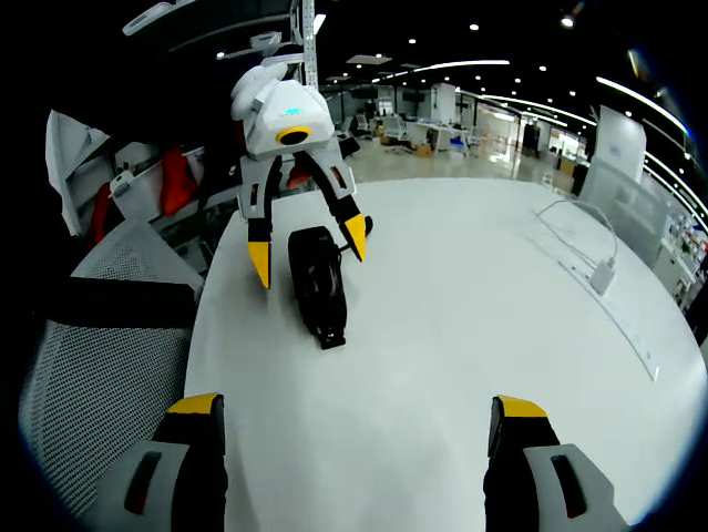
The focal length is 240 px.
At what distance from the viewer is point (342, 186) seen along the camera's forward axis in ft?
0.719

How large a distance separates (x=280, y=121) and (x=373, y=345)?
0.201 metres

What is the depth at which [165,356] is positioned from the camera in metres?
0.201

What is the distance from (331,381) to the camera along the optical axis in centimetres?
18.4

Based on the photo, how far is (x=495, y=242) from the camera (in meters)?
0.333

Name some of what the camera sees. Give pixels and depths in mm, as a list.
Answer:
- tape [318,284]: 207 mm

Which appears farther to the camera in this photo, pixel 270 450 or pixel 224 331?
pixel 224 331

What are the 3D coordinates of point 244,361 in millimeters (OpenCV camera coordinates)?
(-110, 94, 202)

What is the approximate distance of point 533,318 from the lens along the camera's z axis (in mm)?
211

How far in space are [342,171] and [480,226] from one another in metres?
0.285

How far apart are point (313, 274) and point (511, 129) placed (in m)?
6.447

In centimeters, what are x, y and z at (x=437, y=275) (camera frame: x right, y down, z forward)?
(10.3, 1.1, 28.0)

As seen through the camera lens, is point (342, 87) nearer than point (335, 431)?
No

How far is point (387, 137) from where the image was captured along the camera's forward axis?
405.0cm

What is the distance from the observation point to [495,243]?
33.2 cm

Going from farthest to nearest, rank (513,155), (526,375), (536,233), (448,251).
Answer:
(513,155) → (536,233) → (448,251) → (526,375)

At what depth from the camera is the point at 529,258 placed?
298mm

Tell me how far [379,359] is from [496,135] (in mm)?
6255
